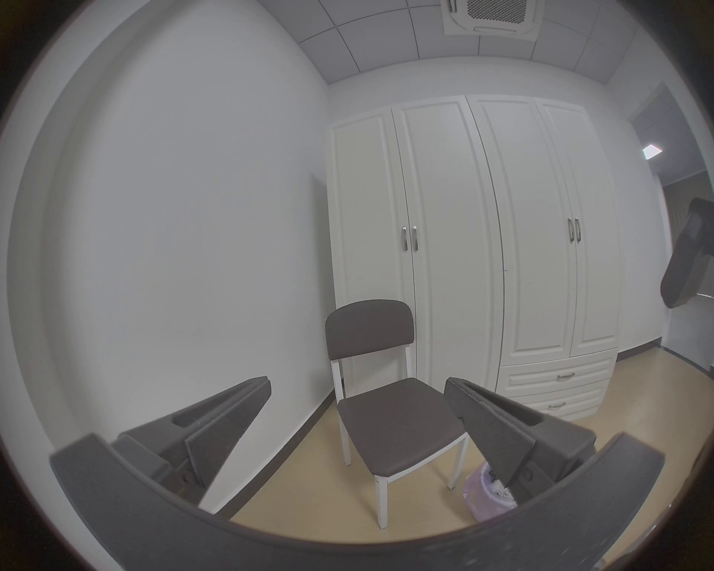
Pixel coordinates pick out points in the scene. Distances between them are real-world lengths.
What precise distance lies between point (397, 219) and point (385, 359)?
2.217 ft

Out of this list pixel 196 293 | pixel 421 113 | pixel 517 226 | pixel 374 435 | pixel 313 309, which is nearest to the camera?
pixel 374 435

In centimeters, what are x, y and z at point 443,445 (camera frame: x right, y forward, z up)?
(24.5, 41.7, -44.9)

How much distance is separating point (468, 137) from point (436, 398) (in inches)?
44.64

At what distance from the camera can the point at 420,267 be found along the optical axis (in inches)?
32.62

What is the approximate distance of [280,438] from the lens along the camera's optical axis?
77.0cm

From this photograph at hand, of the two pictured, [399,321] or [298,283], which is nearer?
[399,321]

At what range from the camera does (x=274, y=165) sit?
2.905 feet

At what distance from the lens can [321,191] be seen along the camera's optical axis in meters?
1.334

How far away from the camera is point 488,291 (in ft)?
2.412

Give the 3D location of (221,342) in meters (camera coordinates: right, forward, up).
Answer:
(-0.492, 0.597, -0.203)

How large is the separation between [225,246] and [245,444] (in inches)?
32.00

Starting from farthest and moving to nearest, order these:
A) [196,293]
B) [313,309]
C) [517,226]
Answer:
[313,309] > [517,226] > [196,293]

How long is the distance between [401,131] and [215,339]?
1.215m

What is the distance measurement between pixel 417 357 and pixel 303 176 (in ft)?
4.118

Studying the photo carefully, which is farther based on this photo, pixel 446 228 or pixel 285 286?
pixel 285 286

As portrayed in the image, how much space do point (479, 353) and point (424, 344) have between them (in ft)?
0.864

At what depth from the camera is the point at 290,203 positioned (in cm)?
101.7

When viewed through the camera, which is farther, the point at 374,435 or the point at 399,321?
the point at 399,321

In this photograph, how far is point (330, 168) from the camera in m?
0.922

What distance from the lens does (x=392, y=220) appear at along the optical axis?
85.1 centimetres

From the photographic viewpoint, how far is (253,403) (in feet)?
0.251

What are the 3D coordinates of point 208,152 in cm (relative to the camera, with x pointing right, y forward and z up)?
(-56.7, 53.2, 51.3)
